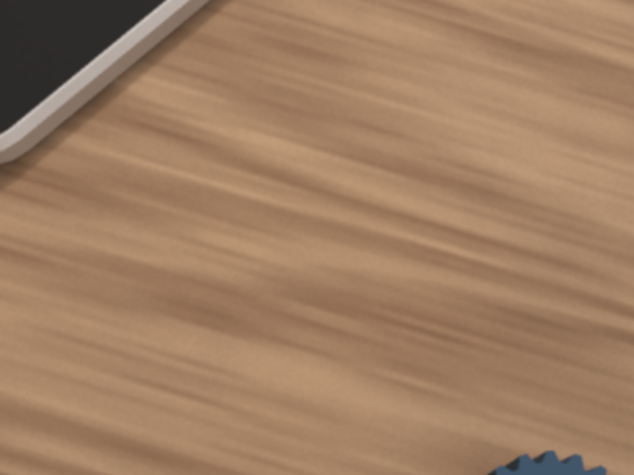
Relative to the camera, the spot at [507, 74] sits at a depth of 200 mm.
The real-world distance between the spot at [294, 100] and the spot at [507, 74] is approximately 40 mm.
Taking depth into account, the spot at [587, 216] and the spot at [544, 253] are 11 mm apart.
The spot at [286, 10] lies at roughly 206 mm from the camera.
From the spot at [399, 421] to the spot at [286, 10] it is 80 mm.
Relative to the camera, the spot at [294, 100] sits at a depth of 201 mm.
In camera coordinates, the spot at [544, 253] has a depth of 190 mm.
